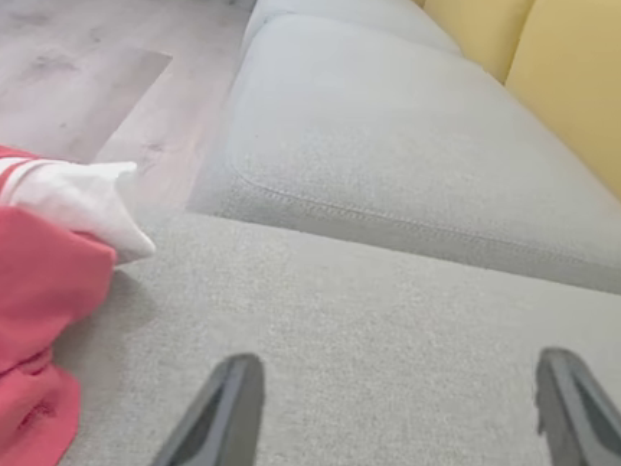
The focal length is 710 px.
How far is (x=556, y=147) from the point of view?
1105 millimetres

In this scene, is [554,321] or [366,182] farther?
[366,182]

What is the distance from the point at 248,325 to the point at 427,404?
10.8 centimetres

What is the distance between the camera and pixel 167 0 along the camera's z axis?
11.134ft

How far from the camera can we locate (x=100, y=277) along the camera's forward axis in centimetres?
33.2

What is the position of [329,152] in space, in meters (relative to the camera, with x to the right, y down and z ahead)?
(0.022, -0.088, 0.797)

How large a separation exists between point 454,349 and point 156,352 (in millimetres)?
171

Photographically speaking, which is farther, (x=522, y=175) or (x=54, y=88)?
(x=54, y=88)

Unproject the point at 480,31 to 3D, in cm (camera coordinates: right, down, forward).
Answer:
(46.9, -55.4, 197.1)

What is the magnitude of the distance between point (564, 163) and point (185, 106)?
127.3cm

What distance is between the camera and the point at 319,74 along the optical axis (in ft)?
3.56

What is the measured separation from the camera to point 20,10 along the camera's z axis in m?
2.55

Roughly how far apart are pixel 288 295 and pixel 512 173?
0.51 meters

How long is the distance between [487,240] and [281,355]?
16.45 inches

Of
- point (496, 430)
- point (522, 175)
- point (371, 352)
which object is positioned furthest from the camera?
point (522, 175)

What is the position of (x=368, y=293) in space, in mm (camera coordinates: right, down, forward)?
(38, 40, 462)

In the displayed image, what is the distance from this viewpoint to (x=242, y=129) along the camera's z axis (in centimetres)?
85.9

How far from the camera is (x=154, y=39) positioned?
8.785 ft

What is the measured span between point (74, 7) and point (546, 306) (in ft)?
8.73

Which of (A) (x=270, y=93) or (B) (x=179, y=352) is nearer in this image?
(B) (x=179, y=352)

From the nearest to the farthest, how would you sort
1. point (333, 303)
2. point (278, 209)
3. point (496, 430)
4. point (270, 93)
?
point (496, 430)
point (333, 303)
point (278, 209)
point (270, 93)

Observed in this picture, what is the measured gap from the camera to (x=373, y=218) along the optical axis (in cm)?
72.4

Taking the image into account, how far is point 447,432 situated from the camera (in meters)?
0.34
